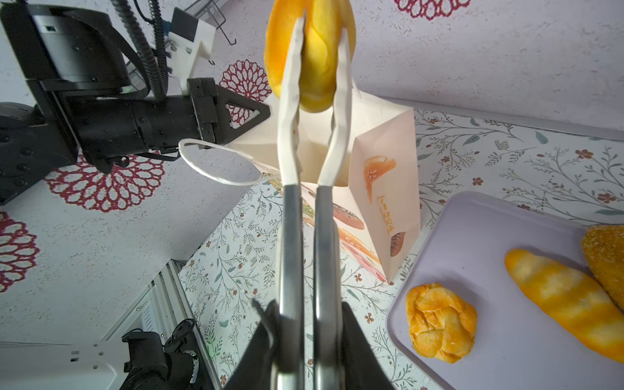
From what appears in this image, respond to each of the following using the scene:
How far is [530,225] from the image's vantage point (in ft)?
1.077

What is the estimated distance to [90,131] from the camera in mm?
209

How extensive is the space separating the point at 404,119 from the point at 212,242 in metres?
0.595

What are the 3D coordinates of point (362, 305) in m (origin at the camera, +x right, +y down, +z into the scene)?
(0.091, 0.186, 0.375)

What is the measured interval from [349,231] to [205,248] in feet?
1.650

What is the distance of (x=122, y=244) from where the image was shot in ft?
1.859

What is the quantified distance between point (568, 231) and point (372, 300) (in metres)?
0.292

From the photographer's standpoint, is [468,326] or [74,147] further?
[468,326]

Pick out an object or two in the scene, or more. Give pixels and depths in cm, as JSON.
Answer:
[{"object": "bag", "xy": [381, 175], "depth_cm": 24.8}]

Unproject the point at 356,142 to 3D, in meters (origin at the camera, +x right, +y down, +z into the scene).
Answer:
(0.043, -0.041, 0.204)

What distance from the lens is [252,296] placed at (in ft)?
1.563

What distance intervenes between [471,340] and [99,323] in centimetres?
86.0

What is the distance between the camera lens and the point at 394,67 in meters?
0.560

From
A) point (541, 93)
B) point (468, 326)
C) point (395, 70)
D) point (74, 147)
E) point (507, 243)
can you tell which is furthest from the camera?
point (395, 70)

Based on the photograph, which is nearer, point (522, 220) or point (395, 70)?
point (522, 220)

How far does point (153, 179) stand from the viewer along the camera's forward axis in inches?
22.15

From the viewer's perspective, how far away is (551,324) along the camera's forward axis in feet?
0.882

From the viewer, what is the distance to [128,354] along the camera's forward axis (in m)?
0.333
